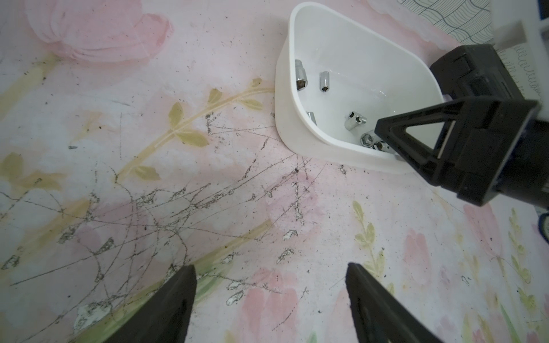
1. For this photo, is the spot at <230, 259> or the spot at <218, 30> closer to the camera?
the spot at <230, 259>
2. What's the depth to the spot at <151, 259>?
The spot at <151, 259> sits about 0.149 m away.
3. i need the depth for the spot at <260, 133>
0.218 m.
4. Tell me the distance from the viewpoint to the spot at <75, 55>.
The spot at <75, 55> sits about 0.167 m away.
